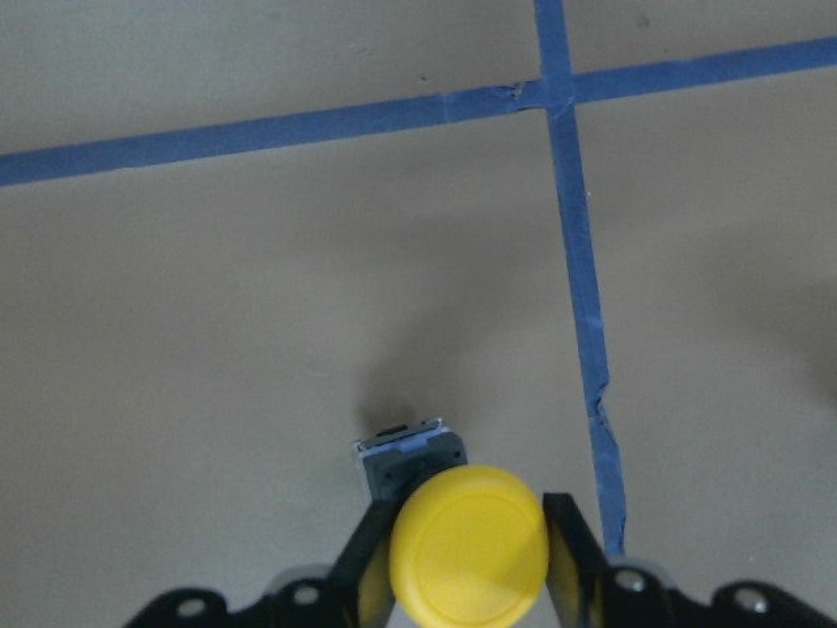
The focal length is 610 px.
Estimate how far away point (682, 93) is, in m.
0.211
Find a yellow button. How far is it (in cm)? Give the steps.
Position in the image: (468, 550)
Endpoints: (391, 546), (547, 546)
Size in pixels = 547 - 391 = 156 px
Physical size ≈ 3.6 cm
Distance from the camera = focal length * physical size / size in pixels = 610 * 3.6 / 156 = 14.1 cm
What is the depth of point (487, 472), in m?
0.146
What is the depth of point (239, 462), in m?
0.213
